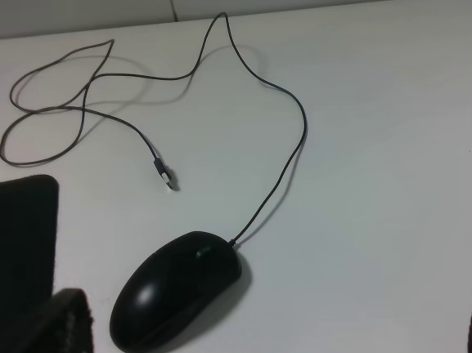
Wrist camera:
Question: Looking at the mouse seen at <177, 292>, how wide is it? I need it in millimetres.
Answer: 58 mm

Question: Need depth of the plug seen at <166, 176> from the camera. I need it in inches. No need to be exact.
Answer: 19 in

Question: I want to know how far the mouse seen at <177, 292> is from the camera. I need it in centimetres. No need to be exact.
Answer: 37 cm

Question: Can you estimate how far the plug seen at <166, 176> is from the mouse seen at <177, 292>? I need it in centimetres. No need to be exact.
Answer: 14 cm

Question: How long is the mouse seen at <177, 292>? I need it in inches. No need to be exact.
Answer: 4 in

